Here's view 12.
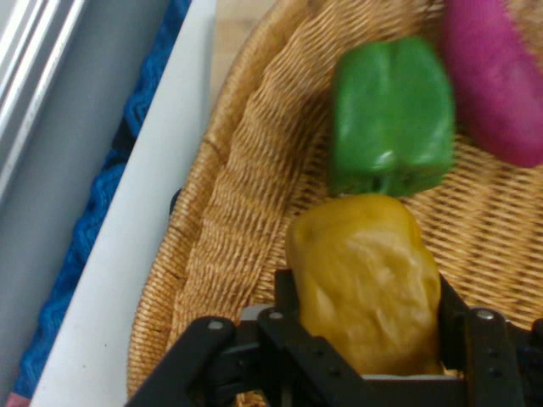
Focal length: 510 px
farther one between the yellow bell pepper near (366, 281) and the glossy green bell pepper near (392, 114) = The glossy green bell pepper.
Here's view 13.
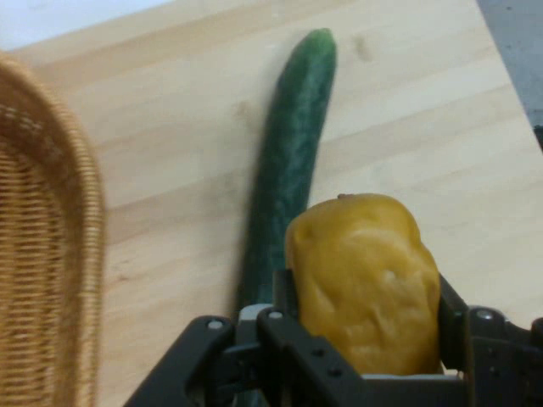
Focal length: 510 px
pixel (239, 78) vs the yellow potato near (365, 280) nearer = The yellow potato near (365, 280).
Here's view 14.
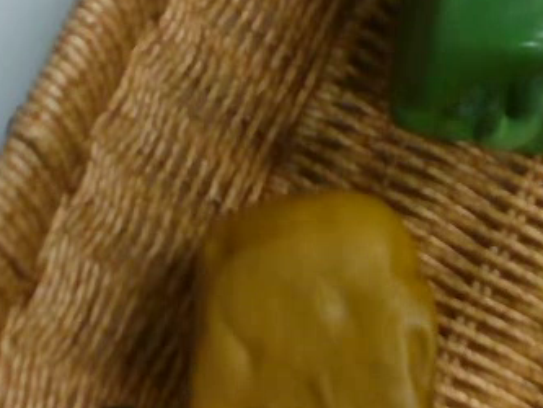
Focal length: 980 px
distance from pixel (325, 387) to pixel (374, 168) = 7 centimetres.
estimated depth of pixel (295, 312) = 21 centimetres.
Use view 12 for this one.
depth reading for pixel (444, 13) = 29 centimetres.
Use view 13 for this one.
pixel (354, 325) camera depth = 14 centimetres.
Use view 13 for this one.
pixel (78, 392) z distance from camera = 25 centimetres.
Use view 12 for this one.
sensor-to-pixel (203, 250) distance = 29 centimetres.
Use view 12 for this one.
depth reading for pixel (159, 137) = 35 centimetres.
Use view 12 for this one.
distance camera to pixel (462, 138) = 31 centimetres.
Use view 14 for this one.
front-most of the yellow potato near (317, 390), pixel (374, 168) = The yellow potato near (317, 390).
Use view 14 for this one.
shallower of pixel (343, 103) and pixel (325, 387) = Pixel (325, 387).
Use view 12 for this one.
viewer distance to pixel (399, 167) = 26 centimetres.
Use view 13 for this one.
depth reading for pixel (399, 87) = 37 centimetres.
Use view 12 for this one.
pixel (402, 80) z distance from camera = 27 centimetres.
